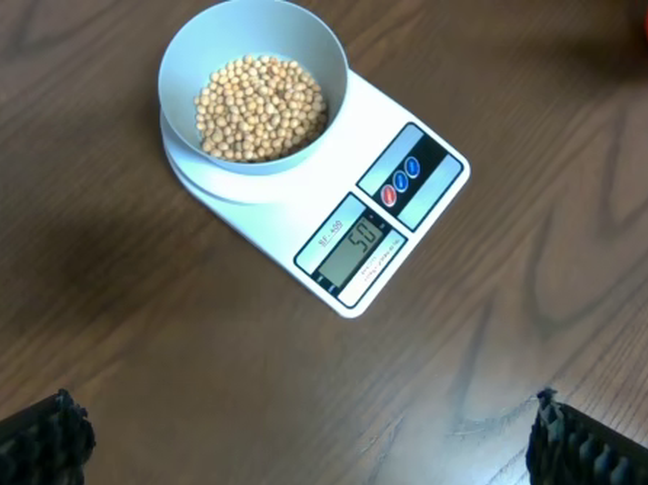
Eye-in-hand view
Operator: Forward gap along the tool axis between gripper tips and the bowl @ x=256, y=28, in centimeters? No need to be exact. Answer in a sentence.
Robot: The bowl @ x=256, y=28 is 29 centimetres ahead.
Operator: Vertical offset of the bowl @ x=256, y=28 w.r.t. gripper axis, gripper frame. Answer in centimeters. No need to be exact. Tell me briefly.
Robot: 7 centimetres up in the wrist view.
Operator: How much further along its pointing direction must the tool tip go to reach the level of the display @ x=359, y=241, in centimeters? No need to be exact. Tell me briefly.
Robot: Looks like 24 centimetres.
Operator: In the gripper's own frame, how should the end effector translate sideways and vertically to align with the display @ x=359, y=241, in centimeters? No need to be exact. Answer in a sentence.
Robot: To center the display @ x=359, y=241 on the tool axis, the gripper moves 3 centimetres to the right and 7 centimetres down.
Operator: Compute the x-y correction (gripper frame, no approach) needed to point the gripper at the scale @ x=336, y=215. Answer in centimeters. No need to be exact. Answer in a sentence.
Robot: The alignment correction needed for the scale @ x=336, y=215 in the gripper's frame is 2 centimetres to the right and 5 centimetres down.
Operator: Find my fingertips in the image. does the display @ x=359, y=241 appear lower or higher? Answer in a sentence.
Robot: In the image, the display @ x=359, y=241 appears higher than the fingertips.
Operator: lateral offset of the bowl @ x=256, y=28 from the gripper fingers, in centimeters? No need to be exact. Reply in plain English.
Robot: 4 centimetres to the left to line up with the bowl @ x=256, y=28.
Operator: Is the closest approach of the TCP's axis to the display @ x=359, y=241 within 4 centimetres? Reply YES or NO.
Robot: NO.
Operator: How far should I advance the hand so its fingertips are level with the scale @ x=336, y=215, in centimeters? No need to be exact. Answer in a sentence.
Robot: That'd be 25 centimetres.
